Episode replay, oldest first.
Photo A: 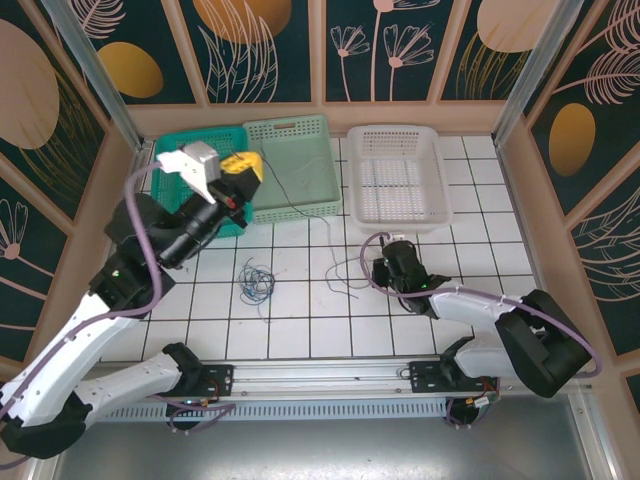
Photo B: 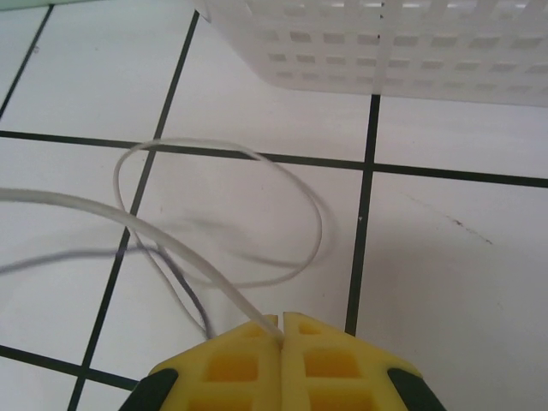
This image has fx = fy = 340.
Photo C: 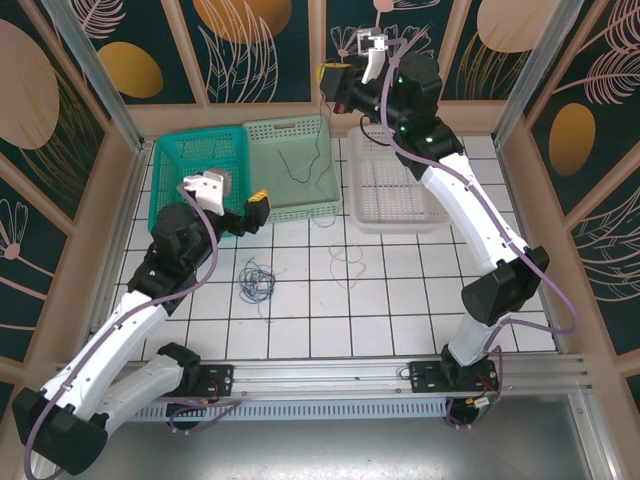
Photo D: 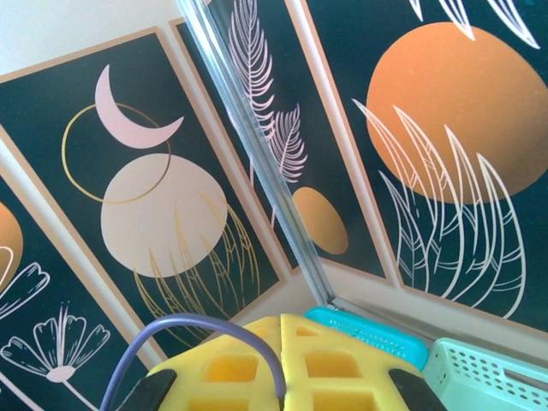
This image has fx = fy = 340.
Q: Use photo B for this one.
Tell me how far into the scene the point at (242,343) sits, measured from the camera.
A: approx. 2.9 inches
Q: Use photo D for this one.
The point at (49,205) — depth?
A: approx. 22.9 inches
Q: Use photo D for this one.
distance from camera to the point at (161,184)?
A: approx. 26.8 inches
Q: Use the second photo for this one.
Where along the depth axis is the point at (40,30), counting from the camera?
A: approx. 8.0 inches
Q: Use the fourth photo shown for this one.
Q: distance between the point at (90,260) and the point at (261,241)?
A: approx. 14.4 inches
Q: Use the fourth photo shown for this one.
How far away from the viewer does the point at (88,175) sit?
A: approx. 24.0 inches
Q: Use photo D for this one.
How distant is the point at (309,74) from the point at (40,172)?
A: approx. 19.0 inches
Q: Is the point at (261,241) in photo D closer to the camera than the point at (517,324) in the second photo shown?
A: no
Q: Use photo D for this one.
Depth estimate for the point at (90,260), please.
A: approx. 24.6 inches
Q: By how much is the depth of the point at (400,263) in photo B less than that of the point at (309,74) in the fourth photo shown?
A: 16.3 inches
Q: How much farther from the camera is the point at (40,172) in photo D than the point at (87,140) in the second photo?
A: 15.8 inches
